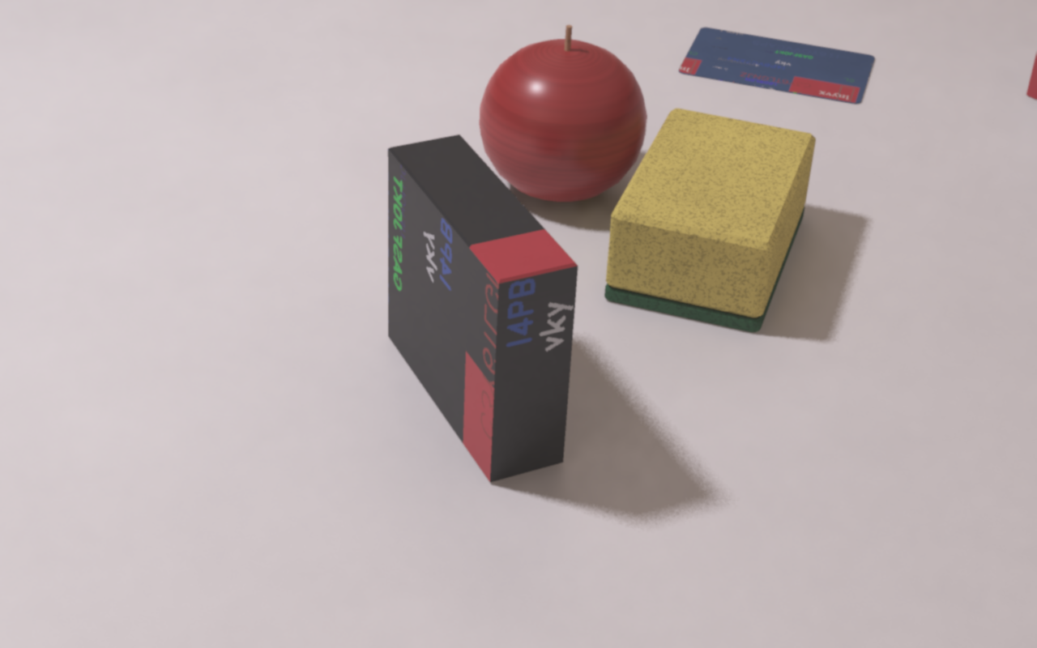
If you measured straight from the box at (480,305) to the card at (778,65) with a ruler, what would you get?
33.7 centimetres
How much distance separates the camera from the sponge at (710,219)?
60.3 centimetres
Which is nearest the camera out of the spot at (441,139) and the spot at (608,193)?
the spot at (441,139)
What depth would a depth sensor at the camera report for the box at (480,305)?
51.0 centimetres
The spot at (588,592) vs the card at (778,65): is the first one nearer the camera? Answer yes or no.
yes
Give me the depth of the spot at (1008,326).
62.4 centimetres
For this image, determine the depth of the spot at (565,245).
65.7 centimetres
